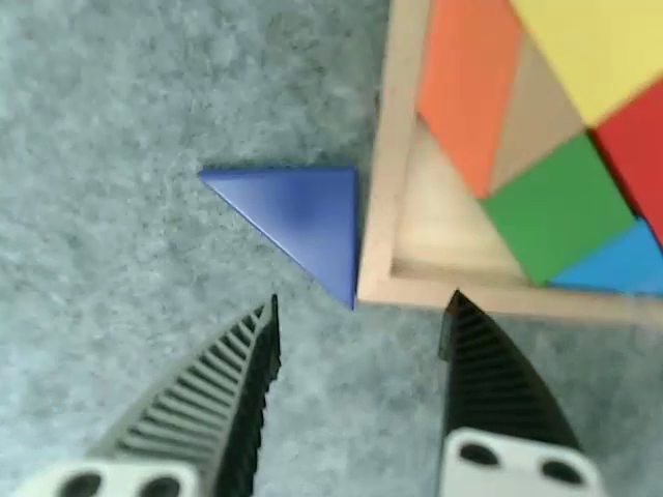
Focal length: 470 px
the dark blue triangle @ (301, 216) z distance from camera (m) ... 0.152
front-most of the point at (82, 30), the point at (492, 450) ... point at (492, 450)
the point at (270, 146) distance from lens (m) ... 0.148
